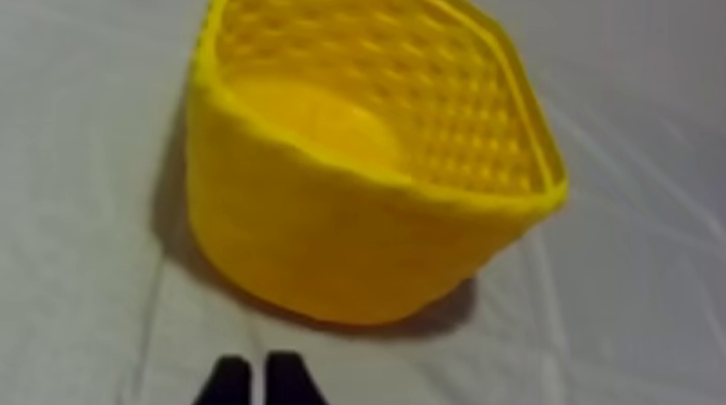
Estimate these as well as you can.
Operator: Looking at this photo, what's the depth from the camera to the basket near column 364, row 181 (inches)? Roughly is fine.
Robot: 10
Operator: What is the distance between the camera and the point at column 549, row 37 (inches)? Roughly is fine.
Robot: 27
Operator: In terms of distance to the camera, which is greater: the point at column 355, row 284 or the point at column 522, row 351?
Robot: point at column 522, row 351
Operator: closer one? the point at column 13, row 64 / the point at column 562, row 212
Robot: point at column 13, row 64
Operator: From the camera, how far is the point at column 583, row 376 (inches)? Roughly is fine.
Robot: 15
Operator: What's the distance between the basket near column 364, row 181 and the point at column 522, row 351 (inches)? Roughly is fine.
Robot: 7
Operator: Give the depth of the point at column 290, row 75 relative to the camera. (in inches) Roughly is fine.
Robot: 18
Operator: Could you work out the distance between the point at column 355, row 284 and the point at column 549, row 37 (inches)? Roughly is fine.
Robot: 18
